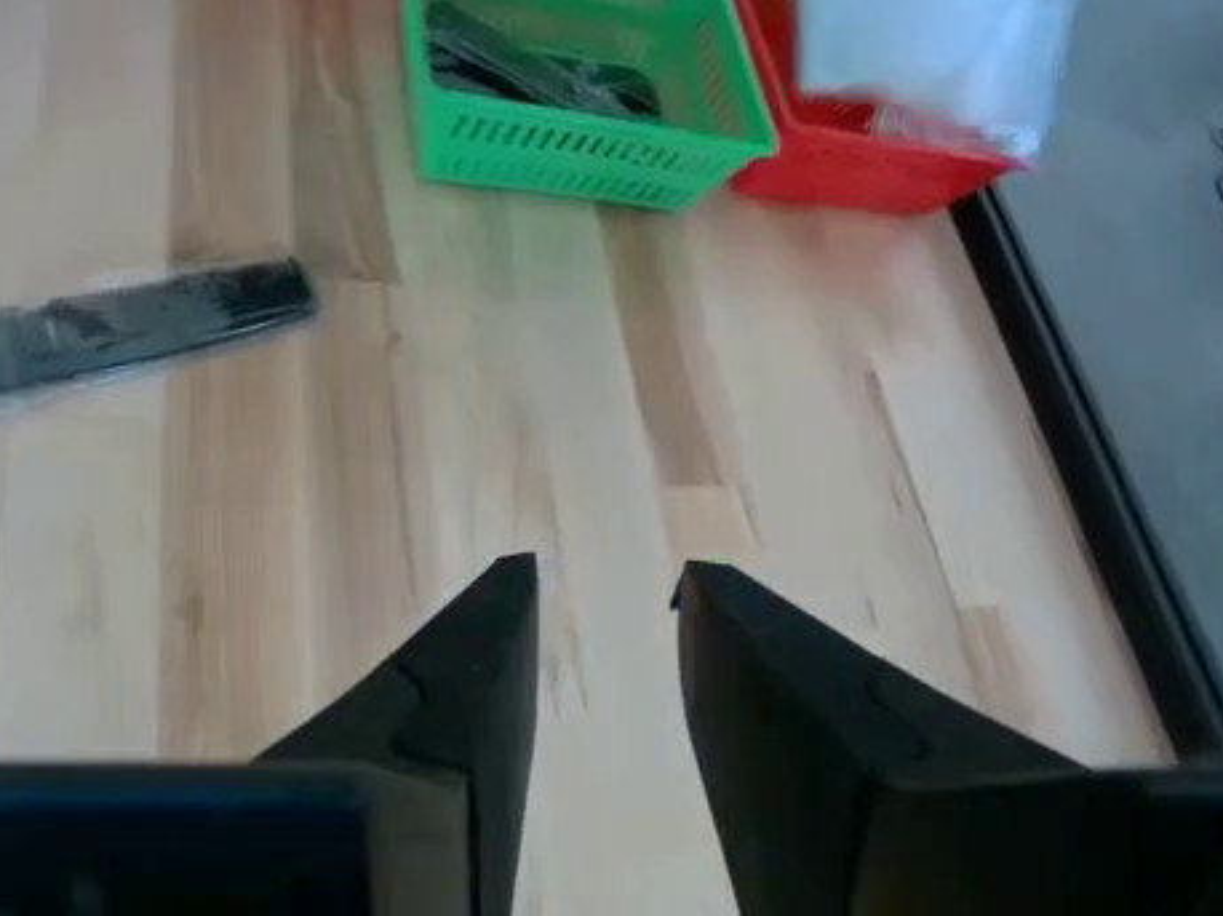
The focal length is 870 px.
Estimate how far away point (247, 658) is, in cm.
25.6
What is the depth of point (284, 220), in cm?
32.5
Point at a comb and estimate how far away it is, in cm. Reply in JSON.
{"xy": [6, 351], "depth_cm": 26.8}
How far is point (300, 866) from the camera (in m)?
0.036
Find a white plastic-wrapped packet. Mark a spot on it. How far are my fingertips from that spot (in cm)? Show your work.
Where the fingertips would meet: at (612, 586), depth ≈ 10.9 cm
White plastic-wrapped packet: at (933, 30), depth ≈ 40.8 cm
Forward = object depth - fingertip depth = 40.8 - 10.9 = 29.9 cm
Right of the fingertips ≈ 18.2 cm
Down from the fingertips ≈ -21.2 cm
Distance = √(forward² + right² + down²) = √(29.9² + 18.2² + (-21.2)²) = 40.9 cm
